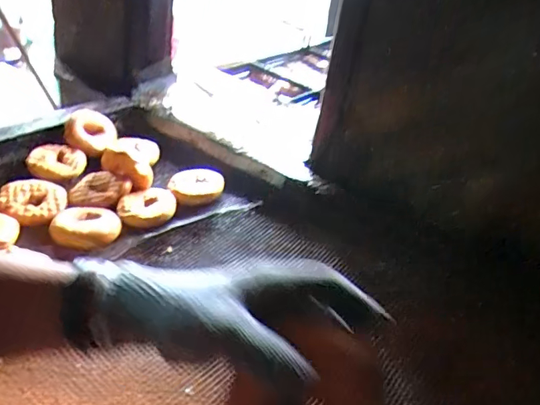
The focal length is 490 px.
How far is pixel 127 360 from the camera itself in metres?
0.732

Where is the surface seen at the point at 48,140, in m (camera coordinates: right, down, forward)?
(-0.463, -0.129, 1.000)

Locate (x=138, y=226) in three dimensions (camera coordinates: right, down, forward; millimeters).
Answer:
(-235, 43, 859)

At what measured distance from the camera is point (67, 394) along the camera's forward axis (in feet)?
2.245

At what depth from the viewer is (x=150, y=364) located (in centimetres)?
73.2

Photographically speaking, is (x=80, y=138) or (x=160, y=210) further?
(x=80, y=138)

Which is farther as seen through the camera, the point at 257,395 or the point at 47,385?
the point at 47,385

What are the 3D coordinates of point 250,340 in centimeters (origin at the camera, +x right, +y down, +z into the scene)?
(-1.2, 8.0, 28.2)

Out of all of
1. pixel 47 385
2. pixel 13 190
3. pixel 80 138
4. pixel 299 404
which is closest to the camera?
pixel 299 404

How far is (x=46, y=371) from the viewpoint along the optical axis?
27.40 inches

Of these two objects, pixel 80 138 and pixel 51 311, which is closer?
pixel 51 311

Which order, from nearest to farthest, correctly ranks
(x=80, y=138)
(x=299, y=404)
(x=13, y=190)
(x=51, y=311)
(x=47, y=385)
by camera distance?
(x=299, y=404), (x=51, y=311), (x=47, y=385), (x=13, y=190), (x=80, y=138)

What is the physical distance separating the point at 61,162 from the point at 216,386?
21.37 inches

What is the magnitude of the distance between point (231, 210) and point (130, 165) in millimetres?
217

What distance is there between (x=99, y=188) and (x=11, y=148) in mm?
203

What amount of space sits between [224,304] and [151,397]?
49.6cm

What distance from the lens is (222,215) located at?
0.878 meters

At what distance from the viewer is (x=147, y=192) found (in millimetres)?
898

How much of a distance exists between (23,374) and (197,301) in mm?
525

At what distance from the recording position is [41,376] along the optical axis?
69.0 centimetres

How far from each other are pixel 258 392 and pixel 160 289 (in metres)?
0.087

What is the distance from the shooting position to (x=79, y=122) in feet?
3.480

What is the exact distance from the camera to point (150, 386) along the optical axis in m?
0.724
